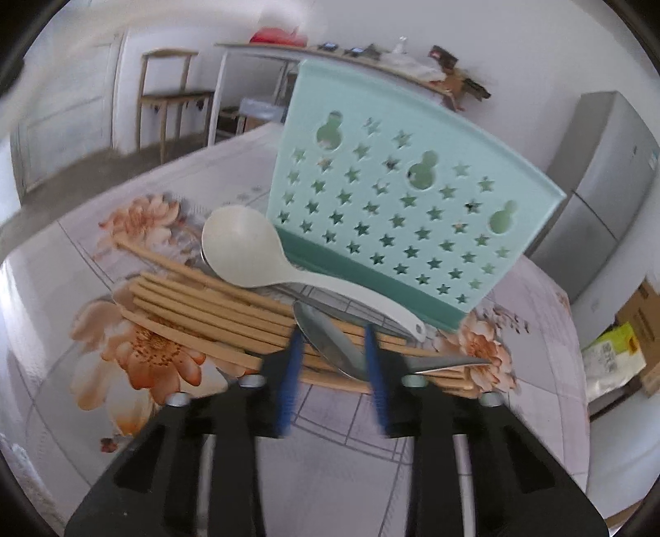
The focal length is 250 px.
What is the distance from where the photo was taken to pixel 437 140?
122mm

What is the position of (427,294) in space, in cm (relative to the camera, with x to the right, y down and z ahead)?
(7.0, 1.8, 19.0)

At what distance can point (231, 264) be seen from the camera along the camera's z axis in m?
0.158

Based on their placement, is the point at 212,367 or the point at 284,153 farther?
the point at 284,153

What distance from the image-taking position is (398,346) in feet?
0.574

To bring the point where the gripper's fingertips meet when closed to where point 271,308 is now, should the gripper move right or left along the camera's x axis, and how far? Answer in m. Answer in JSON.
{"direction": "left", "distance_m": 0.045}

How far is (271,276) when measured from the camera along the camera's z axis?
0.172m

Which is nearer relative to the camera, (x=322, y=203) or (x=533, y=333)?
(x=322, y=203)

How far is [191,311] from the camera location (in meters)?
0.138

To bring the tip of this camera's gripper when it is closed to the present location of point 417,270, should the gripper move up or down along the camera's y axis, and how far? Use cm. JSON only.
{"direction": "up", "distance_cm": 3.7}

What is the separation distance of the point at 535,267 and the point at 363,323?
47.7cm

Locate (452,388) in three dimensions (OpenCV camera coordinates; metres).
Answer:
(0.085, 0.087, 0.160)

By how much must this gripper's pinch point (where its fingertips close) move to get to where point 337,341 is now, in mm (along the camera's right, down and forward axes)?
(-1, 0, -2)

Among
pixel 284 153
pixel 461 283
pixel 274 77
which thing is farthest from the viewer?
pixel 274 77

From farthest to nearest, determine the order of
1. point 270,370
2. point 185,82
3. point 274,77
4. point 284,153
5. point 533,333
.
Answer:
point 274,77, point 185,82, point 533,333, point 284,153, point 270,370

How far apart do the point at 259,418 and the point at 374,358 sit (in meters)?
0.053

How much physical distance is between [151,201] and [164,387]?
0.626ft

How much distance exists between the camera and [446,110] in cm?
11.0

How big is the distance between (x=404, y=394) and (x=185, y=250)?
0.599 feet

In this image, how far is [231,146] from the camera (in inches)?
13.59

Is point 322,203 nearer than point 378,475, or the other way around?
point 378,475

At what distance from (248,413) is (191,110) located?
2150 millimetres

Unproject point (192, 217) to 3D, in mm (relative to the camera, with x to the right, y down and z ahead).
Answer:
(-135, -50, 204)

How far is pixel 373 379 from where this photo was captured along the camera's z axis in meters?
0.092

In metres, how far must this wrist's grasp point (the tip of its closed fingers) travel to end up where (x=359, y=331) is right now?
0.043

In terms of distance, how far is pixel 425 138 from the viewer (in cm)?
12.4

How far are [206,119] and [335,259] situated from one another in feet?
5.566
